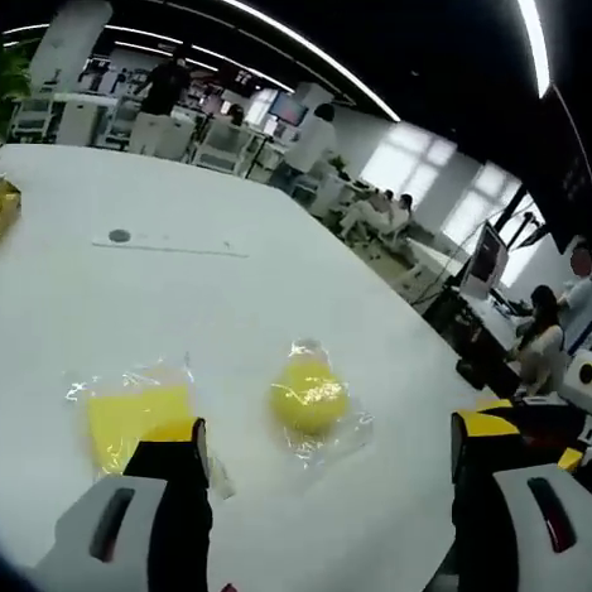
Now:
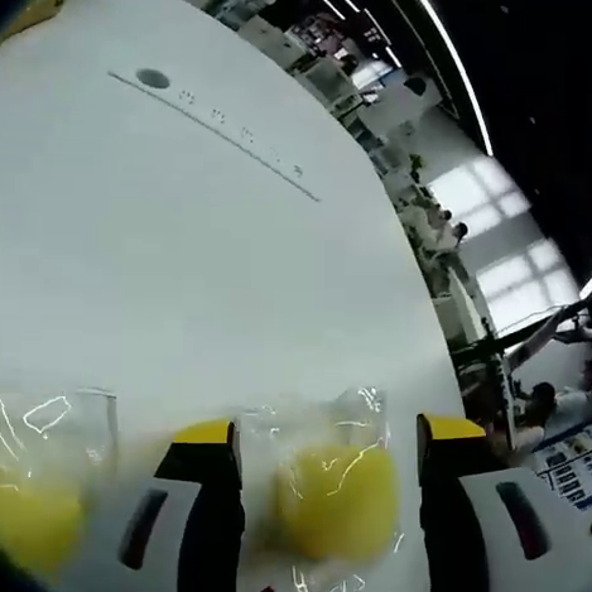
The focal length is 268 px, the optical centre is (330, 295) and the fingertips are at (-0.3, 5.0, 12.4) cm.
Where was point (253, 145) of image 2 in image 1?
[193, 244]
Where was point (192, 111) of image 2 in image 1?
[148, 244]
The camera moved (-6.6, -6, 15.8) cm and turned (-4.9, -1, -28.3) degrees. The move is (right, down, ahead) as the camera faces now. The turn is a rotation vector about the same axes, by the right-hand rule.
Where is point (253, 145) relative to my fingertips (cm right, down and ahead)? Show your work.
Same point in image 1: (193, 244)
Lens distortion: too large to triangulate
Estimated depth: about 25.4 cm
Right of the camera: about -8.5 cm
Down from the camera: about -16.5 cm
From the fingertips = (right, down, depth) - fingertips = (-8.5, -16.5, 25.4) - (-0.3, 5.0, 12.4) = (-8.2, -21.5, 13.0) cm
Between the fingers? no
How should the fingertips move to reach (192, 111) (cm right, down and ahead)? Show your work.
Same point in image 1: (148, 244)
Lens distortion: too large to triangulate
Estimated depth: about 18.7 cm
Right of the camera: about -13.3 cm
Down from the camera: about -17.7 cm
From the fingertips = (right, down, depth) - fingertips = (-13.3, -17.7, 18.7) - (-0.3, 5.0, 12.4) = (-13.0, -22.7, 6.3) cm
Between the fingers? no
